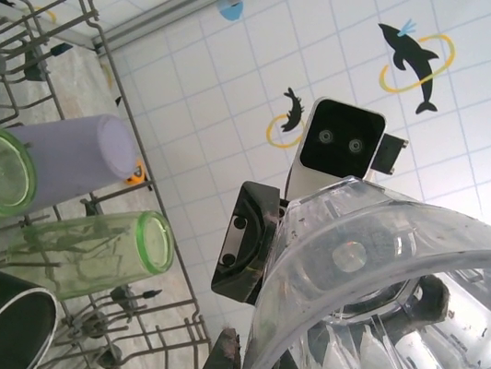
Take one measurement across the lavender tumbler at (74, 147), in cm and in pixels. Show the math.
Actual size ≈ 6.6 cm
Opposite edges: (67, 120), (86, 193)
Apparent size = √((86 - 67)² + (193 - 120)²) = 75 px
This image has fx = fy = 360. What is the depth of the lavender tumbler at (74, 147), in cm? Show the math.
Distance from the camera = focal length × actual size / apparent size = 360 × 6.6 / 75 = 31.7 cm
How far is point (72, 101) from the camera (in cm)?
57.0
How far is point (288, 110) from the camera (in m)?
0.724
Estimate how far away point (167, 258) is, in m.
0.354
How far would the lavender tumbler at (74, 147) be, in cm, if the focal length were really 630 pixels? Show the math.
Distance from the camera = focal length × actual size / apparent size = 630 × 6.6 / 75 = 55.4 cm
